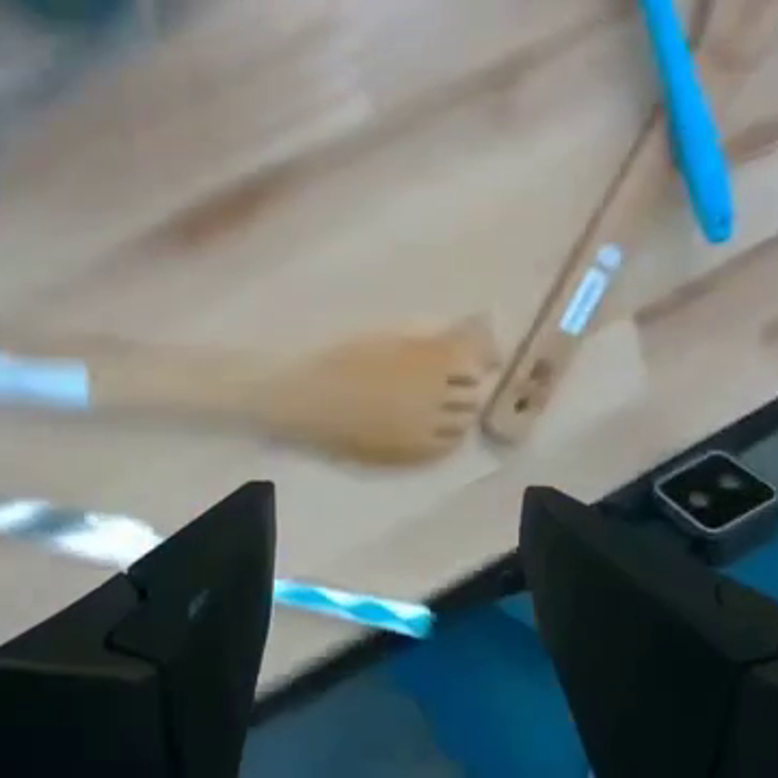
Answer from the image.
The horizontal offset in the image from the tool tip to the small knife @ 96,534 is 0.109 m to the left.
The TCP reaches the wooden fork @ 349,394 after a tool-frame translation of 0.003 m to the left, 0.046 m down and 0.182 m forward.
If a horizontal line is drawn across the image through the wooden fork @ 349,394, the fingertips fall below it.
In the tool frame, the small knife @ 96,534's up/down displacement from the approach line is 0.099 m down.
